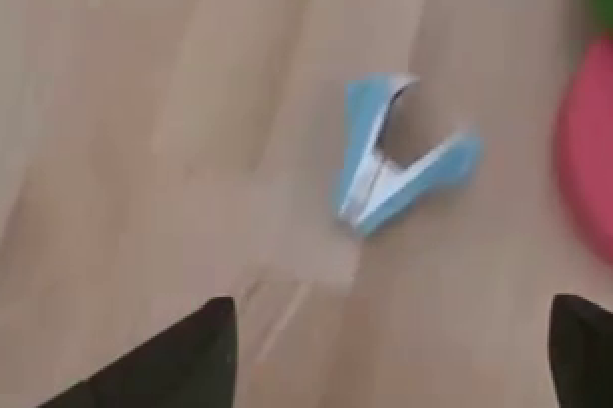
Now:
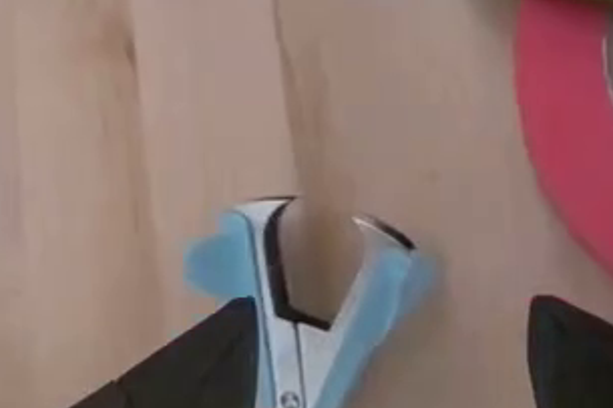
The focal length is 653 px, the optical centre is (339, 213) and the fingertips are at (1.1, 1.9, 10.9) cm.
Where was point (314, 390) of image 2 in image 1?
[372, 206]
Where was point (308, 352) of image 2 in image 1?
[382, 180]
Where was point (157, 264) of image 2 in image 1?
[282, 91]
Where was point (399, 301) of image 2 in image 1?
[466, 168]
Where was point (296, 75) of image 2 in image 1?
[428, 7]
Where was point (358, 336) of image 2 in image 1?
[423, 181]
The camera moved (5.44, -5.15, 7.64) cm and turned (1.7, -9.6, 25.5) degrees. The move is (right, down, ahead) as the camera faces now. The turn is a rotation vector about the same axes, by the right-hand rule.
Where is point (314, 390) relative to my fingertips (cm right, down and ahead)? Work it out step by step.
In image 1: (372, 206)
Lens distortion: small
With the camera's turn undone = (372, 206) rotated by (-1.7, 9.6, -25.5) degrees = (478, 187)
Parallax in y = 187 - 390 = -203 px
Pixels from centre = 187 - 213 = -26 px
Depth = (focal length × move down - pixels from centre × move ahead) / parallax = (653 × (-5.15) - (-26) × 7.64) / (-203) = (-3362.95 - (-198.64)) / (-203) = -3164.31 / (-203) = 15.6 cm
Right of the camera = (x - centre x) × depth / focal length = (314 - 339) × 15.6 / 653 = -0.6 cm
Down from the camera = (y - centre y) × depth / focal length = (390 - 213) × 15.6 / 653 = 4.2 cm
Offset = (right, down, depth) - fingertips = (-0.6, 4.2, 15.6) - (1.1, 1.9, 10.9) = (-1.7, 2.3, 4.7) cm
Is that point where the fingertips would close? no
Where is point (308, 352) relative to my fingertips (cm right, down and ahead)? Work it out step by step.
In image 1: (382, 180)
Lens distortion: small
With the camera's turn undone = (382, 180) rotated by (-1.7, 9.6, -25.5) degrees = (476, 158)
Parallax in y = 158 - 352 = -194 px
Pixels from centre = 158 - 213 = -55 px
Depth = (focal length × move down - pixels from centre × move ahead) / parallax = (653 × (-5.15) - (-55) × 7.64) / (-194) = (-3362.95 - (-420.2)) / (-194) = -2942.75 / (-194) = 15.2 cm
Right of the camera = (x - centre x) × depth / focal length = (308 - 339) × 15.2 / 653 = -0.7 cm
Down from the camera = (y - centre y) × depth / focal length = (352 - 213) × 15.2 / 653 = 3.2 cm
Offset = (right, down, depth) - fingertips = (-0.7, 3.2, 15.2) - (1.1, 1.9, 10.9) = (-1.8, 1.3, 4.3) cm
Is that point where the fingertips would close? no
